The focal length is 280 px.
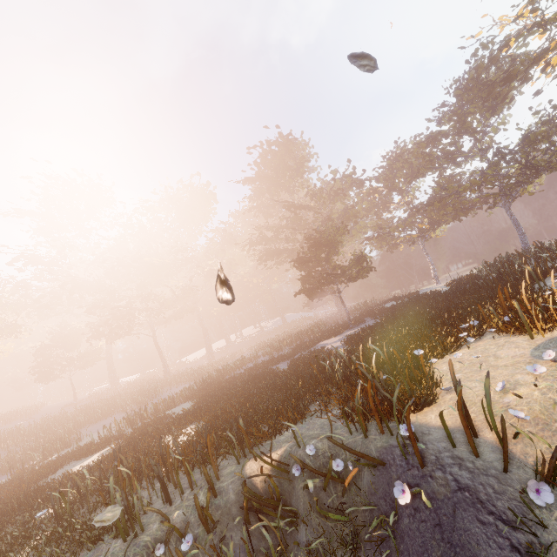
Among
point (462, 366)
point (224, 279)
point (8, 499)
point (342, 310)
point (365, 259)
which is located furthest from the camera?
point (342, 310)

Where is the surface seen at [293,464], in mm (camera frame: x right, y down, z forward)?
(323, 3941, 5906)

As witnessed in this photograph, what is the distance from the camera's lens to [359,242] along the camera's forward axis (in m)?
43.1

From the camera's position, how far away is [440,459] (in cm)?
418

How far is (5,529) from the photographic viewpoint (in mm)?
8719

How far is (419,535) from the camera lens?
3.70 m

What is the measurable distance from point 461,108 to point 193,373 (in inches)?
1648

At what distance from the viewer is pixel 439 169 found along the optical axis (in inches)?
1202

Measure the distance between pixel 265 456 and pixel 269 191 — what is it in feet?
119

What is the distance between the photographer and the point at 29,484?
41.4 ft

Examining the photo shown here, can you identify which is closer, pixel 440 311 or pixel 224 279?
pixel 224 279

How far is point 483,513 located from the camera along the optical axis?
10.8 feet

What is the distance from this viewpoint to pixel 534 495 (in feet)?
10.3

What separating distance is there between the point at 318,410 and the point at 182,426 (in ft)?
27.5

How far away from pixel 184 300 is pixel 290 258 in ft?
74.0

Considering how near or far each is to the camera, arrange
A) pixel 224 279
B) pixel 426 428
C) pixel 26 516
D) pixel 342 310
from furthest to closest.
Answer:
pixel 342 310 > pixel 26 516 > pixel 426 428 > pixel 224 279

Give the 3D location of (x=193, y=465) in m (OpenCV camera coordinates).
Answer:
(-2.31, 5.07, 7.57)

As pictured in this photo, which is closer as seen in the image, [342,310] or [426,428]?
[426,428]

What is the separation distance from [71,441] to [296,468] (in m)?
30.8

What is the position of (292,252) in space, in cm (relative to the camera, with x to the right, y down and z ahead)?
(187, -334, 3625)

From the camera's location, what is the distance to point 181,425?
12977 millimetres

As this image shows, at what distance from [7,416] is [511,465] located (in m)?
61.3

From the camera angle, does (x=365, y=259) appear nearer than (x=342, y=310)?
Yes
